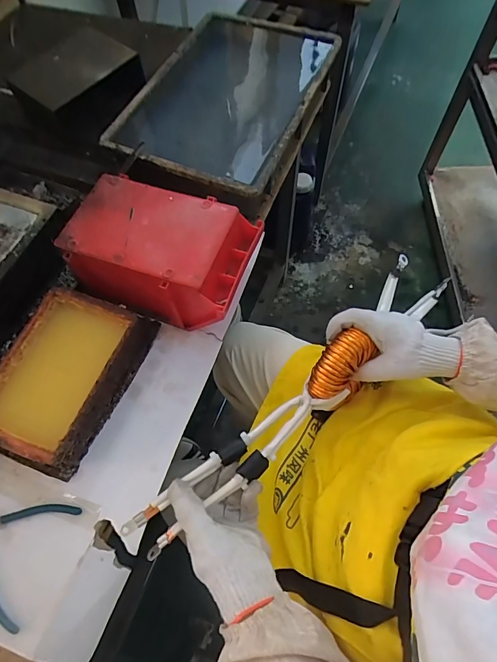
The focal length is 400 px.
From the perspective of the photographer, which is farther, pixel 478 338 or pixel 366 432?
pixel 366 432

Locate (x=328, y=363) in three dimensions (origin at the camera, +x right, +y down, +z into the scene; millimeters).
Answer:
(91, 37, 454)

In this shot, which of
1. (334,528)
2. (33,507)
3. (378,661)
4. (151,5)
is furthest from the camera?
(151,5)

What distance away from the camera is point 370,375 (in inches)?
18.24

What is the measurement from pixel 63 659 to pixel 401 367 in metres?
0.484

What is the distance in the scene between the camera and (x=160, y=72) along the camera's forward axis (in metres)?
0.781

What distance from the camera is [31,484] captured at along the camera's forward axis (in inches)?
19.14

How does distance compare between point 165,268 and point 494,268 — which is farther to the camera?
point 494,268

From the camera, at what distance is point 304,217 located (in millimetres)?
1499

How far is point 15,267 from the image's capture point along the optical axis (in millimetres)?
541

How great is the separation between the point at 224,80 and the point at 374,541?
87.7cm

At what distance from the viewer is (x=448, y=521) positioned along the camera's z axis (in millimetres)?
245

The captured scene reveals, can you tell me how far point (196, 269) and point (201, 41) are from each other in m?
0.693

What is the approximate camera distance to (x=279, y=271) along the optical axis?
144.9 centimetres

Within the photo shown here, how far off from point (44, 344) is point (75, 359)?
4.5 centimetres

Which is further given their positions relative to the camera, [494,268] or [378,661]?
[494,268]

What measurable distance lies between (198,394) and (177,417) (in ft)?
0.132

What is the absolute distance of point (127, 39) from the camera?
980 mm

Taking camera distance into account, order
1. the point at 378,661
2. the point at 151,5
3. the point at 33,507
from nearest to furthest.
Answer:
1. the point at 378,661
2. the point at 33,507
3. the point at 151,5

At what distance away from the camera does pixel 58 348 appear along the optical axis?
20.89 inches

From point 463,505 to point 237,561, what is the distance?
0.217m

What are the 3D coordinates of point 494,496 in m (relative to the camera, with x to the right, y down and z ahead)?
(0.149, 0.100, 0.240)

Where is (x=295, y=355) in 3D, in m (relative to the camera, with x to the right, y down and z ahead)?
(0.070, 0.036, 0.583)
